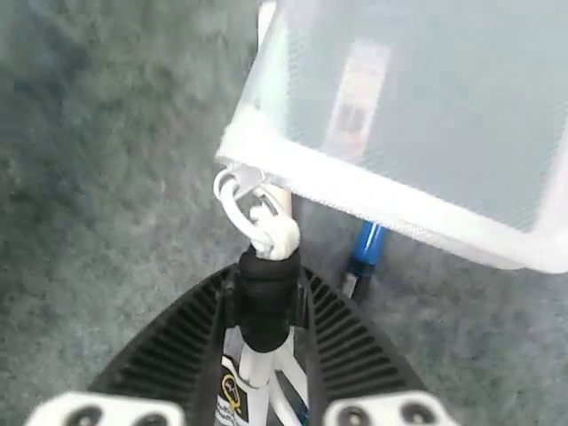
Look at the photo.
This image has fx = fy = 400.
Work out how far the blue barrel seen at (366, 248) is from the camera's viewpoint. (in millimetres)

Estimated at 163 mm.

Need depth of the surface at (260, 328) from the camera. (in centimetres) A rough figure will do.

The camera is 13 cm from the surface at (260, 328).

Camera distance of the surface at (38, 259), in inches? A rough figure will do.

I'd estimate 7 in.

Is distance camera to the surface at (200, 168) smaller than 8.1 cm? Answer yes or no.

no

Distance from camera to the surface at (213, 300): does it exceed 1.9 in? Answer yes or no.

yes

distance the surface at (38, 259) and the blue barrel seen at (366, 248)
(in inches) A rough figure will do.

I get 5 in.

